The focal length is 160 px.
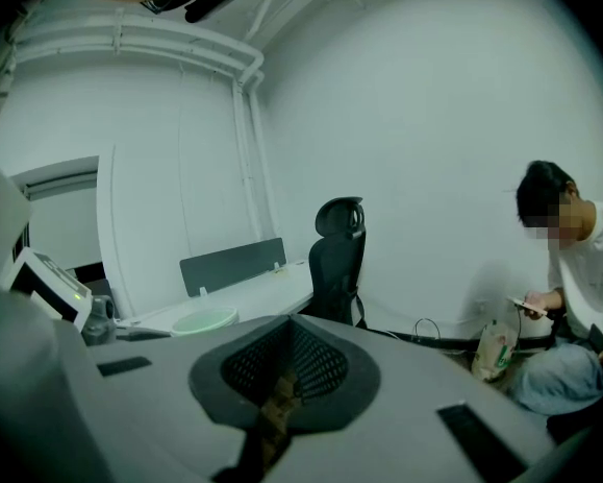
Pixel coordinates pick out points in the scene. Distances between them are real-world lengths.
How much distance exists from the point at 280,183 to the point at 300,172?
23.1 centimetres

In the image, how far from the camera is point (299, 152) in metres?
1.292

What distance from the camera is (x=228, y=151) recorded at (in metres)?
1.164

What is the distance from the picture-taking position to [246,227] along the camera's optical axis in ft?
4.097

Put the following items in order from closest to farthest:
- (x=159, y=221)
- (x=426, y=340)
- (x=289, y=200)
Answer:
(x=159, y=221)
(x=426, y=340)
(x=289, y=200)

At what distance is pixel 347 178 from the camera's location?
1.099 meters

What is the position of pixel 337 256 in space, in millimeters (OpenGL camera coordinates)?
(169, -68, -722)

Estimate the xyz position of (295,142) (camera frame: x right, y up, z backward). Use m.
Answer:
(-0.049, 0.904, -1.298)

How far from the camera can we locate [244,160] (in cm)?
122.0

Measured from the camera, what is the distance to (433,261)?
84.1cm

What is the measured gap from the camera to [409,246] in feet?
3.045

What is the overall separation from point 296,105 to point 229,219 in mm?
1222

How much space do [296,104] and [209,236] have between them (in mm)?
1406

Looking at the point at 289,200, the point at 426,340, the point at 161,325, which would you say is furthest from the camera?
the point at 289,200

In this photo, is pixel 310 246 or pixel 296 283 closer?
pixel 296 283

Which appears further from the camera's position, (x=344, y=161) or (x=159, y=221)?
(x=344, y=161)

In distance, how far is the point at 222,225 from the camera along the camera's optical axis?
3.615 feet

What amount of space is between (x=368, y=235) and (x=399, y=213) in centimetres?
26.2

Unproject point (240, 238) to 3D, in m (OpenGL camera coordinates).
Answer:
(-0.488, 0.024, -1.199)

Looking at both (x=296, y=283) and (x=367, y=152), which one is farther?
(x=367, y=152)

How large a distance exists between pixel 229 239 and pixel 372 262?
1081 mm

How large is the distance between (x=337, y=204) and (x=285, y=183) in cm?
92.1

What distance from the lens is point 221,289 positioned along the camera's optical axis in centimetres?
94.1
